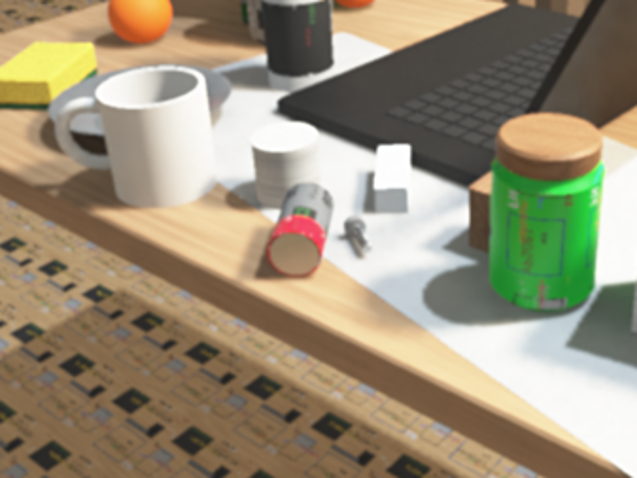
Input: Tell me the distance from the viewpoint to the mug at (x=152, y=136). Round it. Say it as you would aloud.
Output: sixty-two centimetres
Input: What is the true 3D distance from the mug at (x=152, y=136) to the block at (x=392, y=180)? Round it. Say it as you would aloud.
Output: sixteen centimetres
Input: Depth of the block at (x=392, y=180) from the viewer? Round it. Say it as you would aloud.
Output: sixty-two centimetres
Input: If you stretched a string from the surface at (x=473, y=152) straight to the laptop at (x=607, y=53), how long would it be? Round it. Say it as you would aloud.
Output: thirteen centimetres
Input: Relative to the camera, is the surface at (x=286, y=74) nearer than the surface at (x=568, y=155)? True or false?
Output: false
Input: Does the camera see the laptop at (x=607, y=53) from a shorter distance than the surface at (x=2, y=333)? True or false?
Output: true
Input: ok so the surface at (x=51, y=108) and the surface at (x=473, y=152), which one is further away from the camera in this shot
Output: the surface at (x=51, y=108)
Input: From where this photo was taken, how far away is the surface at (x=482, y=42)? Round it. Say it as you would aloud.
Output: eighty-six centimetres
